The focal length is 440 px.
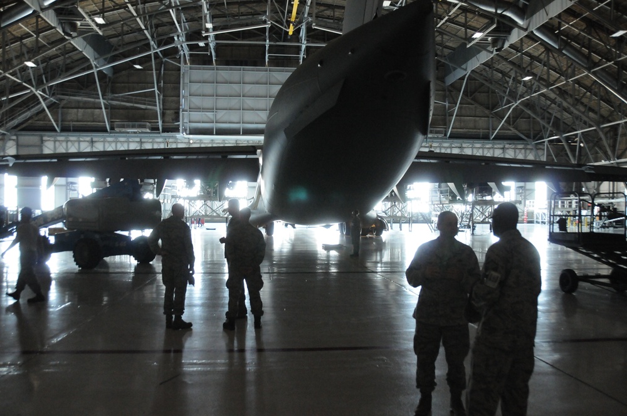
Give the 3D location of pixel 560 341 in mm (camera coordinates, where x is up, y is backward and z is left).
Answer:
(-1515, -4988, -2813)

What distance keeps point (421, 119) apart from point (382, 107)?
2.22ft

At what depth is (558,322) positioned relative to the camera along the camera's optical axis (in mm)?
5848

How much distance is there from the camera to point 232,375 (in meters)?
3.90

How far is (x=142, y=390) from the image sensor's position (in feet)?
11.8

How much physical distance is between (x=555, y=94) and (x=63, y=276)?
3131 cm

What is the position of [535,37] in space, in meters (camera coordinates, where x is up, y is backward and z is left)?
(10.13, -26.00, -13.14)

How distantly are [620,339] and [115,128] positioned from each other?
38.1 meters

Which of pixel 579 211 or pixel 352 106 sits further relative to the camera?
pixel 579 211

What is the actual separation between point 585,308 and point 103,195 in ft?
37.2

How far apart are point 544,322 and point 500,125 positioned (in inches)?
1368

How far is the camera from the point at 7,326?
18.4ft

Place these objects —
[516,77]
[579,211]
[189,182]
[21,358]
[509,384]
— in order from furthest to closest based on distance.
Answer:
[516,77], [189,182], [579,211], [21,358], [509,384]

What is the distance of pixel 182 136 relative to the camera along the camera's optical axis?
36.0 m

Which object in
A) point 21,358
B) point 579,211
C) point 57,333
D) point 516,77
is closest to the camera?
point 21,358

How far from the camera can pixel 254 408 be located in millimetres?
3256

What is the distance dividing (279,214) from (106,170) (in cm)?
521

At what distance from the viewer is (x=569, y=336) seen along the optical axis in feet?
16.9

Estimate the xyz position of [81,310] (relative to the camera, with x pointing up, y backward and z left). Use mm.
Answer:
(-1507, -6449, 3406)

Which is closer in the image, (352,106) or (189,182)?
(352,106)

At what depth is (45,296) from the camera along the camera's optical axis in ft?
24.5

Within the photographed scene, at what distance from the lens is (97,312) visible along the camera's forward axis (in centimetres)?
631
